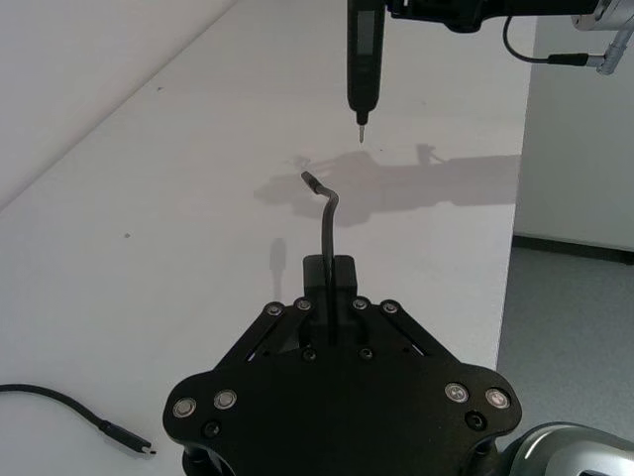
distance camera to the white table at pixel x=149, y=248: 355 mm
the small black free plug at pixel x=311, y=180 depth from viewpoint: 369 mm
deeper of the point at x=571, y=384 and the point at x=94, y=439: The point at x=571, y=384
which nearer the point at x=19, y=180 vs the point at x=335, y=226: The point at x=335, y=226
deeper object, the point at x=82, y=232 vs the point at x=564, y=43: The point at x=564, y=43
camera range to the point at x=105, y=263: 351 mm
